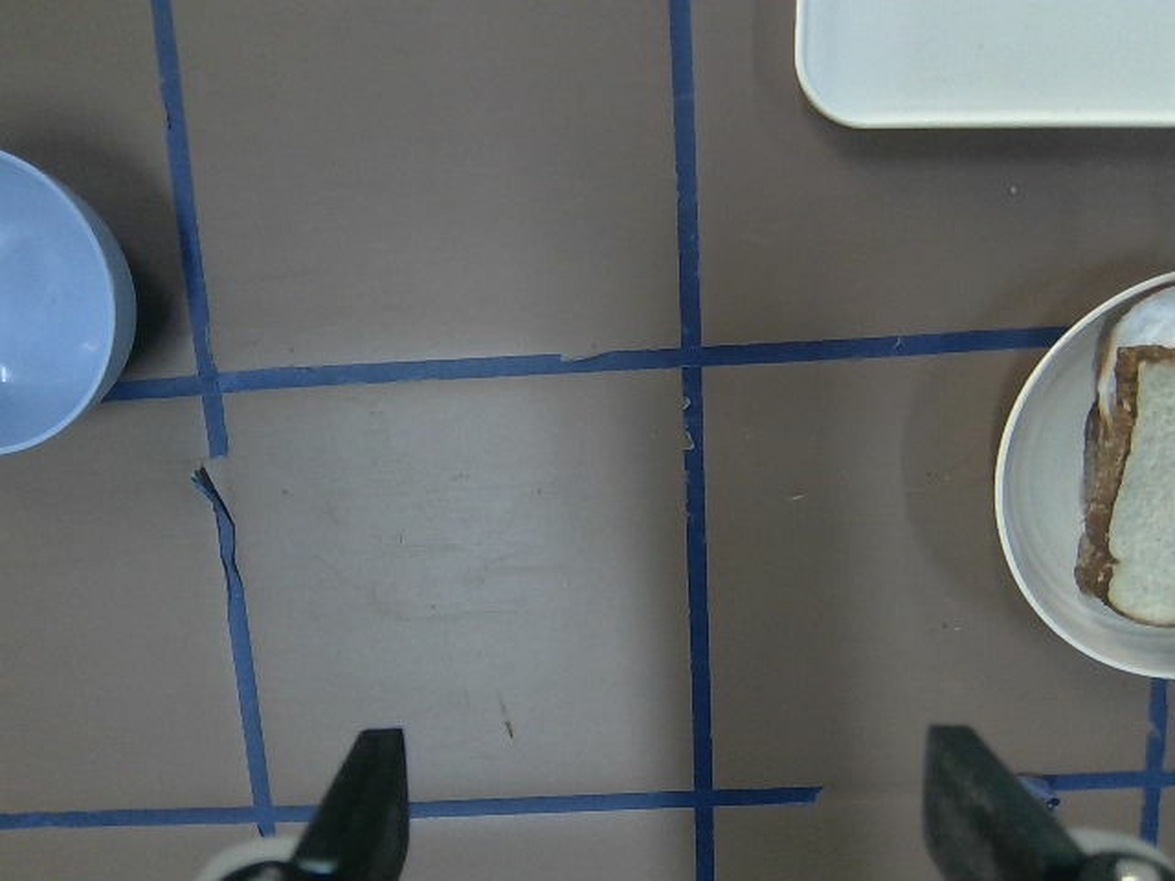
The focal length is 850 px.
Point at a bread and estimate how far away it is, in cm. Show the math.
Location: (1128, 542)
Endpoints: (1125, 318), (1125, 613)
Span in the image = 613 - 318 = 295 px
Physical span ≈ 14.3 cm
Depth = focal length × physical span / span in the image = 850 × 14.3 / 295 = 41.2 cm
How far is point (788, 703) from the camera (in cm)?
45.0
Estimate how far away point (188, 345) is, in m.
0.423
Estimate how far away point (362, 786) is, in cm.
12.6
